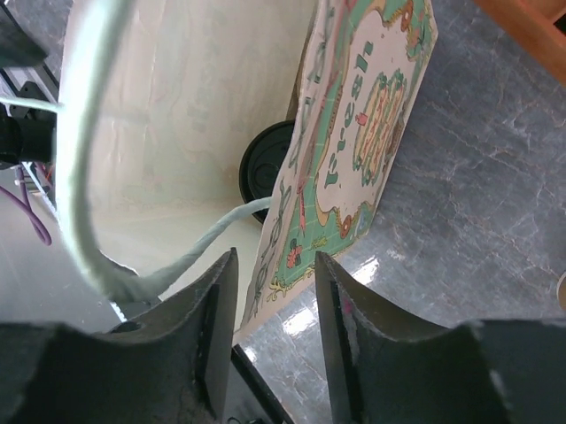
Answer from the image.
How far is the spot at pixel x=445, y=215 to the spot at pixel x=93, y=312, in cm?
That's roughly 53.2 cm.

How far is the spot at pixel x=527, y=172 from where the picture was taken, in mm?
It's 328 mm away.

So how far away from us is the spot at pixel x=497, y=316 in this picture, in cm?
About 35.0 cm.

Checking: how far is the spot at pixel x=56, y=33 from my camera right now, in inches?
Around 20.1 in.

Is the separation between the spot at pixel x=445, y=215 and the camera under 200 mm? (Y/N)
N

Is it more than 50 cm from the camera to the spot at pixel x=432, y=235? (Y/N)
N

